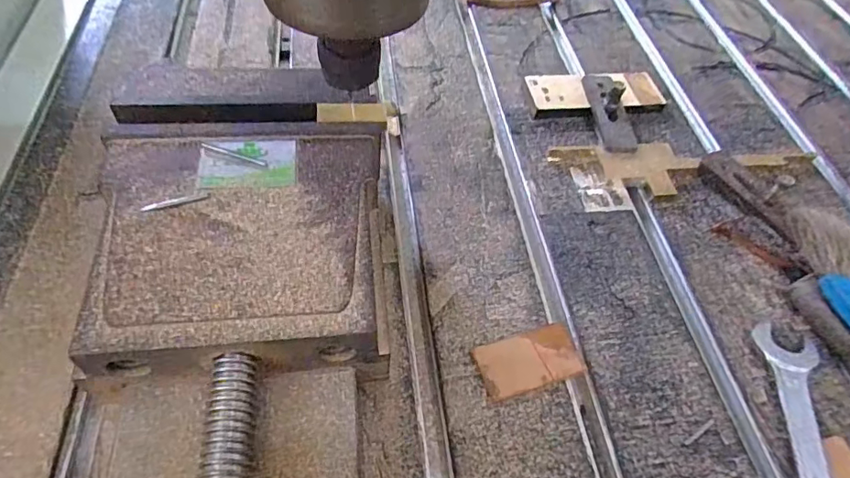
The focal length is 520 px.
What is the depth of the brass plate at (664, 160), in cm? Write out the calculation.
Edge pixels: (546, 157), (811, 157)
Physical size ≈ 23.4 cm
Size in the image = 811 - 546 = 265 px
Distance from the camera = focal length × physical size / size in the image = 520 × 23.4 / 265 = 45.9 cm
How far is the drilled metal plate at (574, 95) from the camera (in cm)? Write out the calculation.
Edge pixels: (527, 96), (656, 84)
Physical size ≈ 12.6 cm
Size in the image = √((656 - 527)² + (96 - 84)²) = 130 px
Distance from the camera = focal length × physical size / size in the image = 520 × 12.6 / 130 = 50.4 cm
